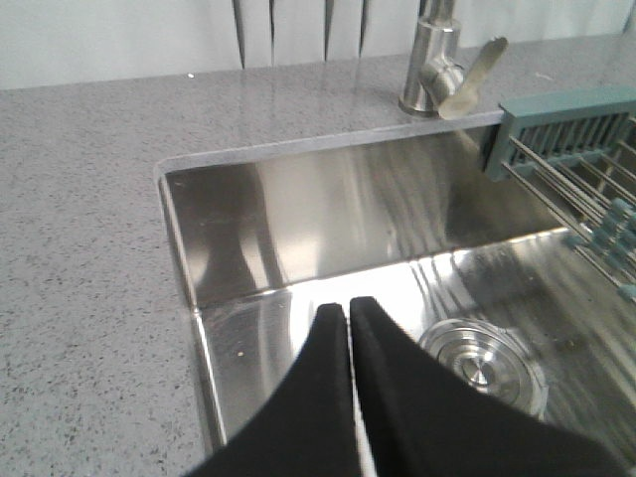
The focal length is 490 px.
the spot at pixel (42, 83) depth value - 50 cm
nearer the camera, the spot at pixel (124, 181) or the spot at pixel (596, 119) - the spot at pixel (124, 181)
the spot at pixel (109, 317) depth value - 30 cm
the spot at pixel (526, 368) z distance from camera - 51 cm
